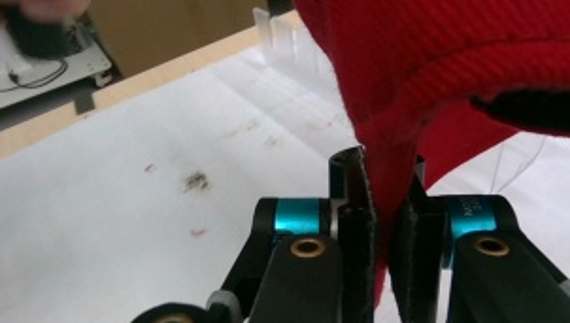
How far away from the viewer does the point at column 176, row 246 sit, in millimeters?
301 millimeters

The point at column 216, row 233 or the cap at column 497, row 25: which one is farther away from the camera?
the point at column 216, row 233

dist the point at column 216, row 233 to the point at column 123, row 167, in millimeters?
129 millimeters

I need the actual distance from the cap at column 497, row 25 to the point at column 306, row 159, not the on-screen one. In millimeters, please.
294 millimeters

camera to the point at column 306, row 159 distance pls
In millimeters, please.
346 millimeters

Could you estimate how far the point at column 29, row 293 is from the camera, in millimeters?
295 millimeters

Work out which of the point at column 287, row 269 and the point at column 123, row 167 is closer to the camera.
the point at column 287, row 269

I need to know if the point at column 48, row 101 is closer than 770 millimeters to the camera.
no

